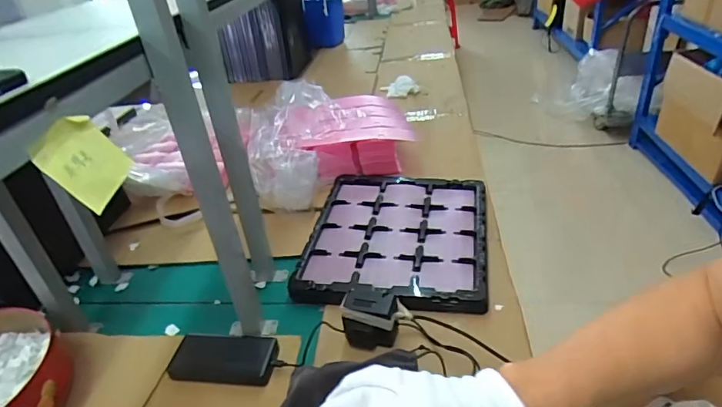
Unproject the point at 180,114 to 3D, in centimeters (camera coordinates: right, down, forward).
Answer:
(-21.8, -10.7, 55.0)

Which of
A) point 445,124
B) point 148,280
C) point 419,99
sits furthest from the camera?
point 419,99

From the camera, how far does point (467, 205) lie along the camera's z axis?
926mm

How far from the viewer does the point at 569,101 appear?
2635mm

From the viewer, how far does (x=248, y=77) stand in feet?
5.793

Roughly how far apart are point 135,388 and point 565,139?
2381 millimetres

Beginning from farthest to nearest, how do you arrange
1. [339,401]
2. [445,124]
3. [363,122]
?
1. [445,124]
2. [363,122]
3. [339,401]

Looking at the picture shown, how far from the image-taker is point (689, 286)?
0.358 m

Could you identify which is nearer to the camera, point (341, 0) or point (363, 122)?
point (363, 122)

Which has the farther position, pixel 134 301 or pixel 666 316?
pixel 134 301

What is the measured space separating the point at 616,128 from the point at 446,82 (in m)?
1.397

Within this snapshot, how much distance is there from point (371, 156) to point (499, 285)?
45.2 centimetres

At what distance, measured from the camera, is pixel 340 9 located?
232.1 centimetres

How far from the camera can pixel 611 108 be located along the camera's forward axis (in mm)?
2421

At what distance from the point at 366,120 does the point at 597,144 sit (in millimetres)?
1774

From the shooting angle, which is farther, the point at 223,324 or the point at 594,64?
the point at 594,64

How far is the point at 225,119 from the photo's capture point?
697mm

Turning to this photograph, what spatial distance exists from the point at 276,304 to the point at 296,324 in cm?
6.4

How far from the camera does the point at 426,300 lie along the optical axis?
2.376 feet

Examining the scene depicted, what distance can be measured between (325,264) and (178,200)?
17.99 inches

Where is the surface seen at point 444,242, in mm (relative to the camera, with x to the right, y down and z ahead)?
(154, 72, 842)

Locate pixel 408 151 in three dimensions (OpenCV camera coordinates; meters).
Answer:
(0.113, -0.125, 1.092)

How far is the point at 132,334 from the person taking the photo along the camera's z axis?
30.25 inches
